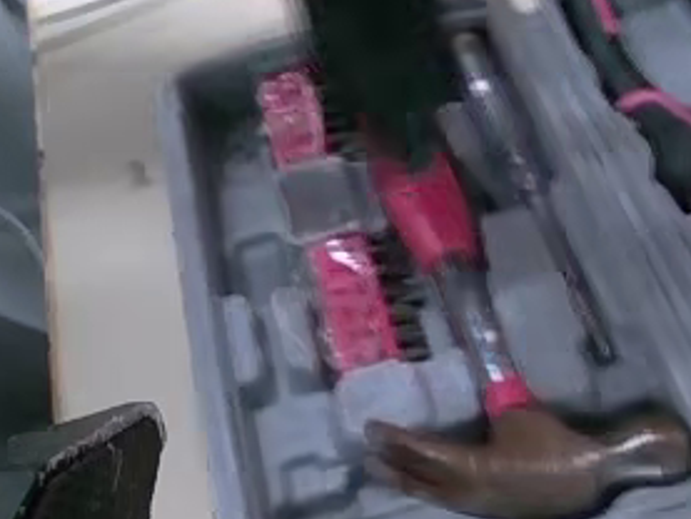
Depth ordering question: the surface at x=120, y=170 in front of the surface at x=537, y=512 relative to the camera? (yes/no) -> No
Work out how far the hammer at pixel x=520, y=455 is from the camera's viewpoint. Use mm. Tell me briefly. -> Its depth is about 221mm.
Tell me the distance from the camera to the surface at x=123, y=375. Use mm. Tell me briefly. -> It's roughly 287mm from the lens.
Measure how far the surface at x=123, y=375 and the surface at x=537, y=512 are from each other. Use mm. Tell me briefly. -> approx 132mm
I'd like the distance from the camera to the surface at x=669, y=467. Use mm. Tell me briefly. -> Depth: 216mm.
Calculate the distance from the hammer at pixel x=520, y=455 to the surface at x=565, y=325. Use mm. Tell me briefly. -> Somewhere around 43mm.
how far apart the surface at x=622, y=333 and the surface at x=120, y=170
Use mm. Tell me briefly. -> Straight line: 183mm.
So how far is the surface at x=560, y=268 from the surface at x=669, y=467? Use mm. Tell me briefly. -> 66mm
